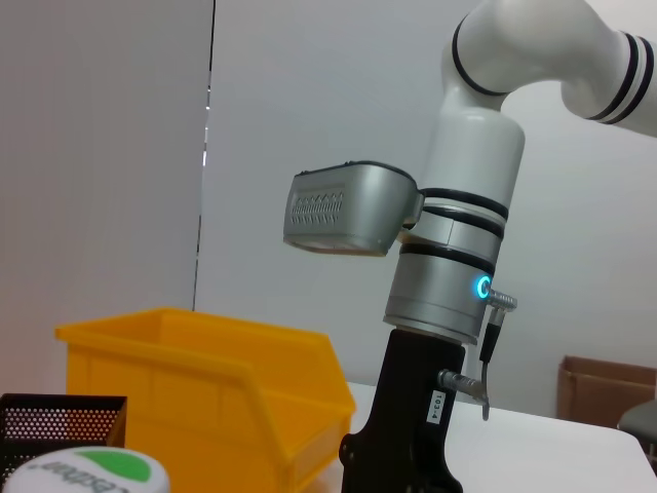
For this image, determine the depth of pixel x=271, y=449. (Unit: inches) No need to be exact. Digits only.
17
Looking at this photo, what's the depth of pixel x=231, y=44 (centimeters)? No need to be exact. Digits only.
90
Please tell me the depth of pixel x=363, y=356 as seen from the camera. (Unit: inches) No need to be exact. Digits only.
35
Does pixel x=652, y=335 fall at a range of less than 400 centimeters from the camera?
Yes.
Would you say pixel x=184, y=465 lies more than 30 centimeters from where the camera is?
Yes.
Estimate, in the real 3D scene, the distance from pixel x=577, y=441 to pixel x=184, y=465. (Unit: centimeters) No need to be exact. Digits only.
45
